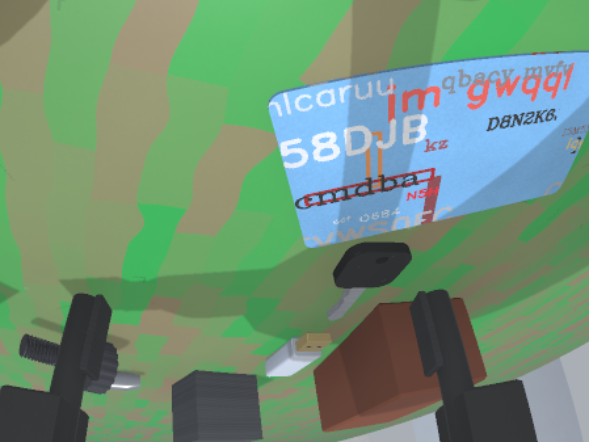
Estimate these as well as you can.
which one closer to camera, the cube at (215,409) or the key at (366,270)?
the key
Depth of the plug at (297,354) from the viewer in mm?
167 millimeters
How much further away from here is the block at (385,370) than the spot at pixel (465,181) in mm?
46 millimeters
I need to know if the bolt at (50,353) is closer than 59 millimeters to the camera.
no
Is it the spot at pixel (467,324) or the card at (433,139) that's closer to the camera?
the card at (433,139)
